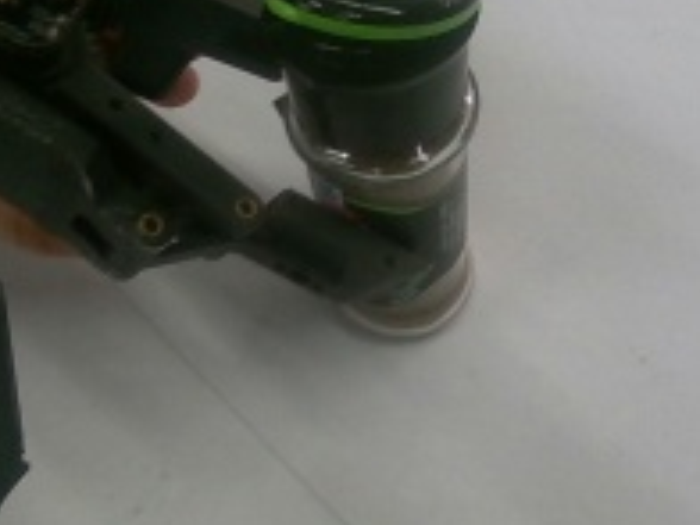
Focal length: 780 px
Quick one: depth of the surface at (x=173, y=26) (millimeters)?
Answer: Around 185 millimeters
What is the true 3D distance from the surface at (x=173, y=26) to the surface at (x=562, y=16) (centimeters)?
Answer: Around 15.8 centimeters
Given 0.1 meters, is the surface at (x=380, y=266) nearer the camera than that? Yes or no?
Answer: No
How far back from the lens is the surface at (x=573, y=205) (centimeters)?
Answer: Around 24.0 centimeters
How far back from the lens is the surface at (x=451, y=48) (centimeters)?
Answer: Around 13.7 centimeters
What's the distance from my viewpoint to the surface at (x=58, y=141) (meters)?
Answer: Around 0.137 meters
